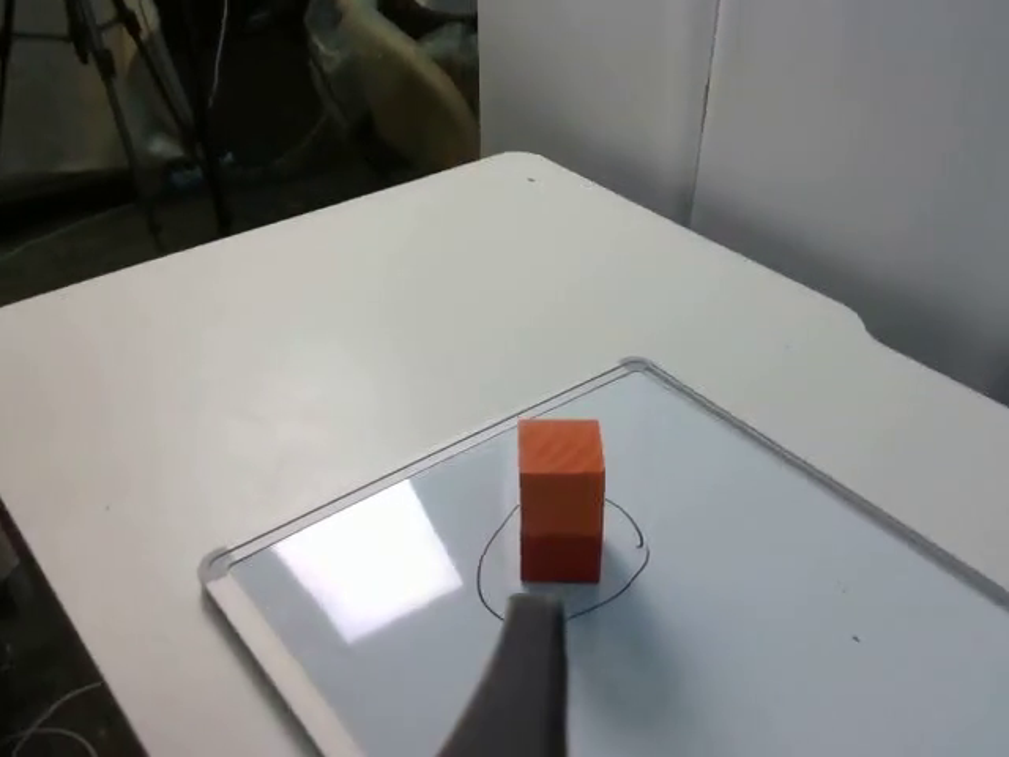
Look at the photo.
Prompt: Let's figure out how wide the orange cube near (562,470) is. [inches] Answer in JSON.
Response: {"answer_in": 1.9}

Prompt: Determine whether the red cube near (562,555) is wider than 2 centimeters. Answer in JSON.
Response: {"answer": true}

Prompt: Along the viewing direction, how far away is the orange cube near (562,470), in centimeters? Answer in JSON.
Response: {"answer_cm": 53.5}

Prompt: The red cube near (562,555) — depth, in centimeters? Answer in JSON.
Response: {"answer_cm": 58.3}

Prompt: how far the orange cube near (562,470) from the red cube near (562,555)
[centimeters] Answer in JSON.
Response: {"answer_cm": 7.3}

